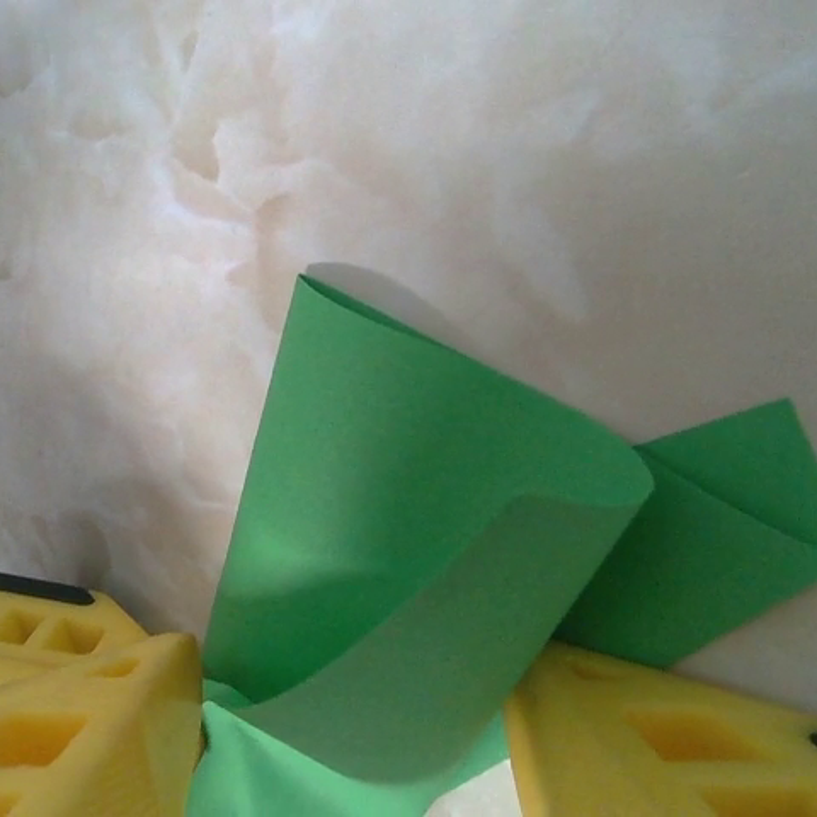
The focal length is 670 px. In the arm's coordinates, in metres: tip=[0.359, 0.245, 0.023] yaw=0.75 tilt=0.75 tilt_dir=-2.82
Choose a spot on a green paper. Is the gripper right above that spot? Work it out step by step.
Green paper: at (741, 528)
Going straight down, the gripper lands at: (365, 668)
Error right in the picture ≈ 0.042 m
Error up in the picture ≈ 0.026 m
Picture right, in the arm's axes = (cos(yaw), sin(yaw)) = (cos(0.75), sin(0.75)) = (0.732, 0.682)
Picture up, in the arm's axes = (-sin(yaw), cos(yaw)) = (-0.682, 0.732)
Move = error right × picture right + error up × picture up = 0.042 × (0.732, 0.682) + 0.026 × (-0.682, 0.732) = (0.013, 0.048) m
New position = tip + move = (0.359, 0.245) + (0.013, 0.048) = (0.372, 0.293) m
Distance to move = √(0.013² + 0.048²) = 0.050 m
Lined up (within 0.02 m)? 0.050 ≥ 0.02, so no
